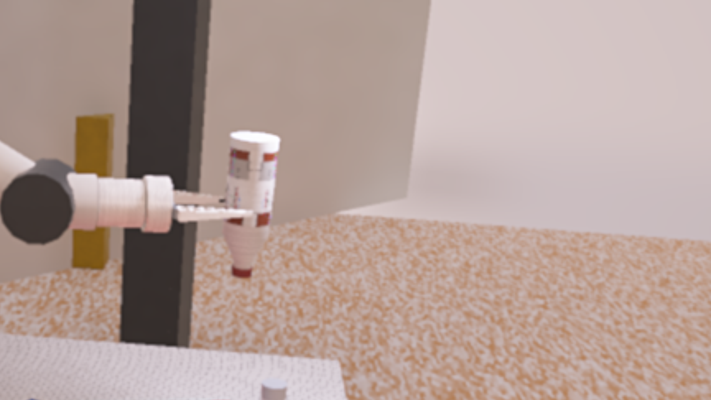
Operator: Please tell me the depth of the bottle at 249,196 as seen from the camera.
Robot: 1.35 m
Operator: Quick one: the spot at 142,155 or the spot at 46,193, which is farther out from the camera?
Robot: the spot at 142,155
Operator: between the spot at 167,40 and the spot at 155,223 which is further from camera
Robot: the spot at 167,40
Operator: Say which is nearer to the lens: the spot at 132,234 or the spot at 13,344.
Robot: the spot at 13,344
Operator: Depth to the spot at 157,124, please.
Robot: 2.64 m
